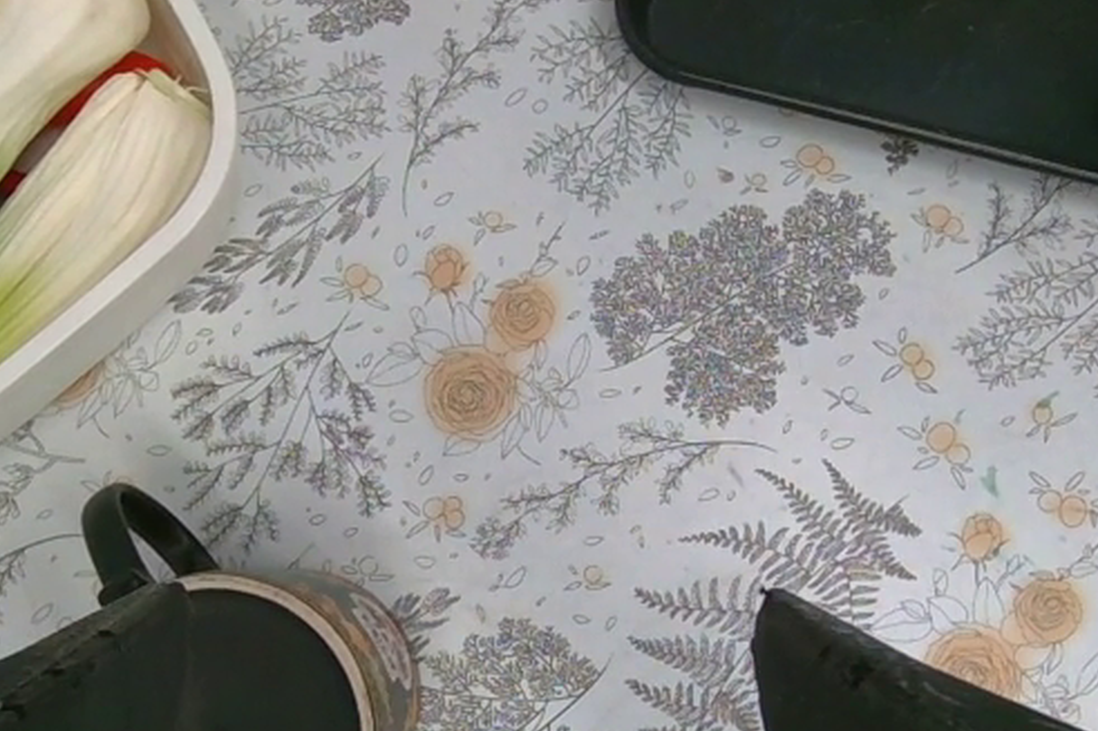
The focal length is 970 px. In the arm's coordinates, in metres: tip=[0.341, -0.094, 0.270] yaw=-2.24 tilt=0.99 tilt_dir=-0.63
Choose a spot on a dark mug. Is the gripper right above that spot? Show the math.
Dark mug: pixel (294, 729)
Spot straight below the gripper: (509, 602)
Offset right in the picture ≈ -0.064 m
Offset up in the picture ≈ -0.039 m
Picture right, in the arm's axes = (cos(yaw), sin(yaw)) = (cos(-2.24), sin(-2.24)) = (-0.620, -0.784)
Picture up, in the arm's axes = (-sin(yaw), cos(yaw)) = (0.784, -0.620)
Move = offset right × picture right + offset up × picture up = -0.064 × (-0.620, -0.784) + (-0.039) × (0.784, -0.620) = (0.009, 0.074) m
Goal = tip + move = (0.341, -0.094) + (0.009, 0.074) = (0.350, -0.020) m
Distance to move = √(0.009² + 0.074²) = 0.075 m
Lined up (within 0.02 m)? 0.075 ≥ 0.02, so no
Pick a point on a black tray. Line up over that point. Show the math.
Black tray: pixel (978, 43)
Spot straight below the gripper: (509, 602)
Offset right in the picture ≈ 0.203 m
Offset up in the picture ≈ 0.241 m
Picture right, in the arm's axes = (cos(yaw), sin(yaw)) = (cos(-2.24), sin(-2.24)) = (-0.620, -0.784)
Picture up, in the arm's axes = (-sin(yaw), cos(yaw)) = (0.784, -0.620)
Move = offset right × picture right + offset up × picture up = 0.203 × (-0.620, -0.784) + 0.241 × (0.784, -0.620) = (0.063, -0.309) m
Goal = tip + move = (0.341, -0.094) + (0.063, -0.309) = (0.404, -0.403) m
Distance to move = √(0.063² + (-0.309)²) = 0.315 m
Lined up already (within 0.02 m)? 0.315 ≥ 0.02, so no
